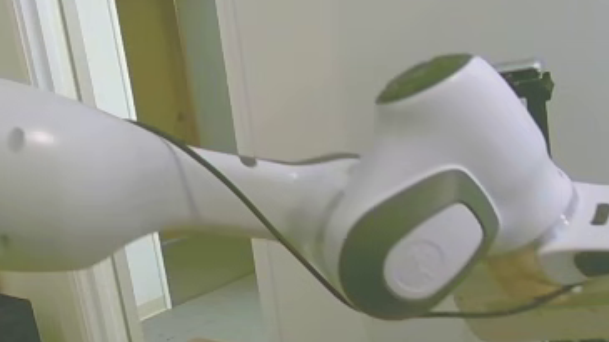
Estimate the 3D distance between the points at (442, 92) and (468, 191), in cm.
6.2
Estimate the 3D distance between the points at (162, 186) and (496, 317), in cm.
29.7
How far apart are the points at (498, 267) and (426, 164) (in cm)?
10.5
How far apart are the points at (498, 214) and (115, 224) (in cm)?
24.3
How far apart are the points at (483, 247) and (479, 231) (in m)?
0.013
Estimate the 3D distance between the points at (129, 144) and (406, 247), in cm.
17.9
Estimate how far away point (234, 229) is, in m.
0.508
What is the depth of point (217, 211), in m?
0.495
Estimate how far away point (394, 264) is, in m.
0.411
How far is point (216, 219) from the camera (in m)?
0.497
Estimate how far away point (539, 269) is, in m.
0.453
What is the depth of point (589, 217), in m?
0.445
